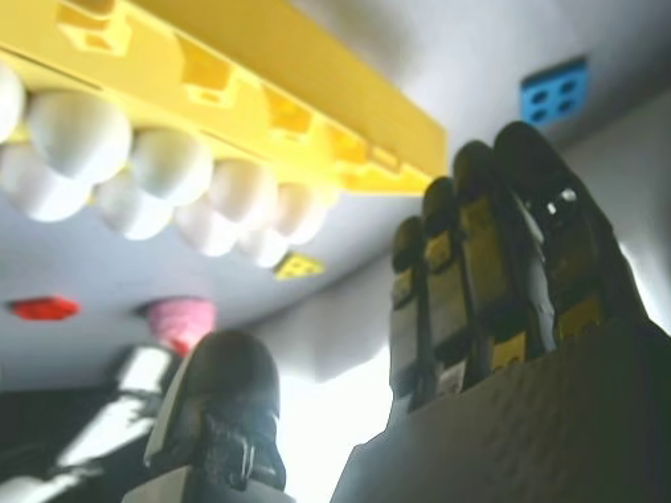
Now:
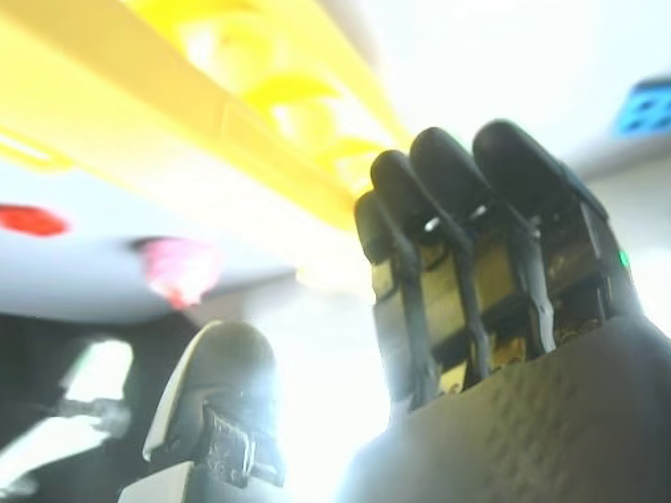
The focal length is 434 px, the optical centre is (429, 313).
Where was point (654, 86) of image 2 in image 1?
[539, 78]
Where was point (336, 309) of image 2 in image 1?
[329, 332]
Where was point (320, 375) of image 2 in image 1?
[328, 395]
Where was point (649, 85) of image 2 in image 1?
[533, 78]
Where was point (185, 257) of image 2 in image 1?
[183, 313]
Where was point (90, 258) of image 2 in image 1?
[106, 330]
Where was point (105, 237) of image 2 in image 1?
[112, 309]
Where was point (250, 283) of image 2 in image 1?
[254, 324]
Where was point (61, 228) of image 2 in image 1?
[74, 310]
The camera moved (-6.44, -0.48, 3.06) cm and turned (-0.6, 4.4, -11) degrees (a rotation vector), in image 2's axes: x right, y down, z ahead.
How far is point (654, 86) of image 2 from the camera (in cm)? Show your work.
Same point in image 1: (539, 78)
Lens distortion: small
Without the rotation = (539, 78) rotated by (0.6, -4.4, 11) degrees = (547, 99)
Shift in x = 547 - 654 = -107 px
Pixels from centre = 547 - 429 = 118 px
Depth = (focal length * move right - pixels from centre * move ahead) / shift = (434 * (-6.44) - 118 * 3.06) / (-107) = (-2794.96 - 361.08) / (-107) = -3156.04 / (-107) = 29.5 cm
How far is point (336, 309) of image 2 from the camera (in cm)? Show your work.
Same point in image 1: (329, 332)
Lens distortion: small
Without the rotation = (329, 332) rotated by (0.6, -4.4, 11) degrees = (292, 305)
Shift in x = 292 - 336 = -44 px
Pixels from centre = 292 - 429 = -137 px
Depth = (focal length * move right - pixels from centre * move ahead) / shift = (434 * (-6.44) - (-137) * 3.06) / (-44) = (-2794.96 - (-419.22)) / (-44) = -2375.74 / (-44) = 54.0 cm
